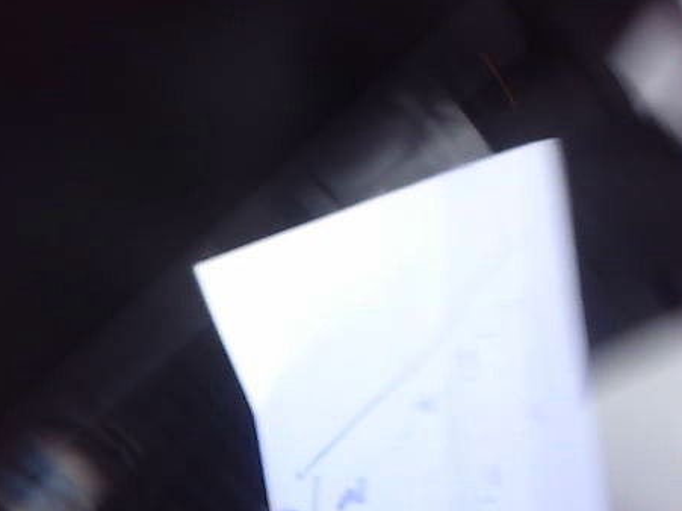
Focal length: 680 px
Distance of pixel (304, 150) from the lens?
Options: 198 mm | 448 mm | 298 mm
448 mm
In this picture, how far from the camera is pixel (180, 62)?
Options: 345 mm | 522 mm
345 mm
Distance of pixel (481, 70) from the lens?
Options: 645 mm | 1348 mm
645 mm
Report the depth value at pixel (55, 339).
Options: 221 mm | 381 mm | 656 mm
381 mm
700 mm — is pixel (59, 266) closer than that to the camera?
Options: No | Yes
Yes
